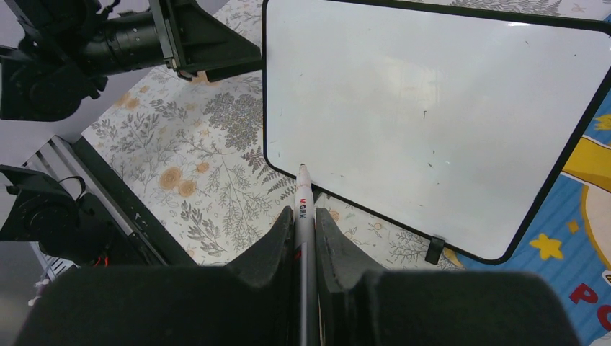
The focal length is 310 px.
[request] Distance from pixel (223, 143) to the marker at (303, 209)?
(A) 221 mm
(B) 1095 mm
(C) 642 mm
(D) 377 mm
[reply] D
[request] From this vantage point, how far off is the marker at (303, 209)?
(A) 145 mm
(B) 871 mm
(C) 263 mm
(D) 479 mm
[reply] A
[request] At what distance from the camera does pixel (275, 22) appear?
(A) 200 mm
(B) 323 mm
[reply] B
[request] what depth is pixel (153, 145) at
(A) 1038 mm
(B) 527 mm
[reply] B
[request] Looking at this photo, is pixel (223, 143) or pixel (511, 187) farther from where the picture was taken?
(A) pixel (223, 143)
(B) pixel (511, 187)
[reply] A
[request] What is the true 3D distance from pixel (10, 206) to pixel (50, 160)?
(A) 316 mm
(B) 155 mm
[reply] A
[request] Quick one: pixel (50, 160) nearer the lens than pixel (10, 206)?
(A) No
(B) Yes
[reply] A
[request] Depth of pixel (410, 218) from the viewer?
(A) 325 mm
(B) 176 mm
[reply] A
